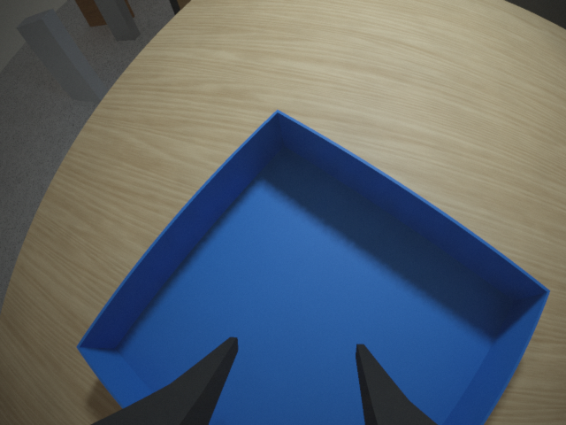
The surface at (118, 336) and the tray at (316, 291) are sixteen centimetres apart.
The depth of the tray at (316, 291) is twenty-one centimetres.
Judging by eye, the surface at (118, 336) is twenty centimetres from the camera.
Depth-wise, the surface at (38, 42) exceeds the surface at (159, 223) by ninety-five centimetres.
The depth of the surface at (506, 106) is twenty-five centimetres.
